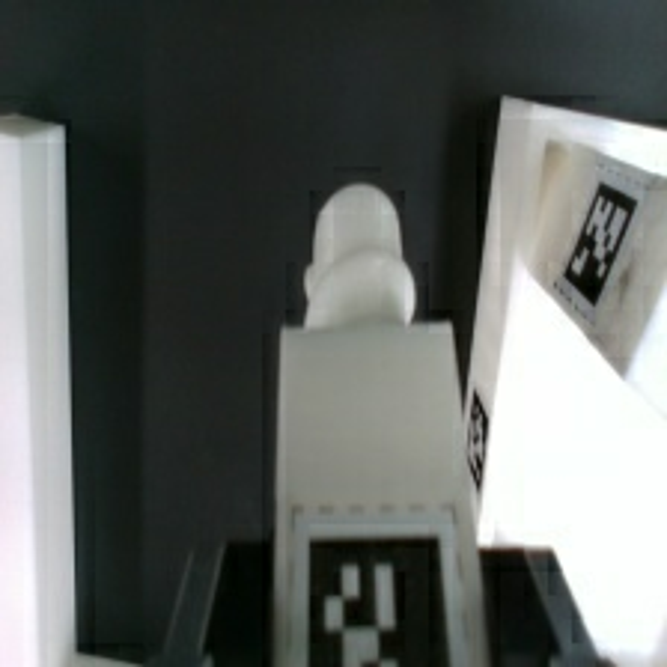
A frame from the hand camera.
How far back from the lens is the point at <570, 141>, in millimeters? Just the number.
172
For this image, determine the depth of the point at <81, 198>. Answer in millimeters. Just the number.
202
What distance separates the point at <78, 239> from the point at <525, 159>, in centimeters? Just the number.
18.6
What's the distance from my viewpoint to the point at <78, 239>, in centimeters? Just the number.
20.5
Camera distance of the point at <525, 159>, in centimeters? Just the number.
18.1
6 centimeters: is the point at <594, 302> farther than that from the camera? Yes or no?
yes
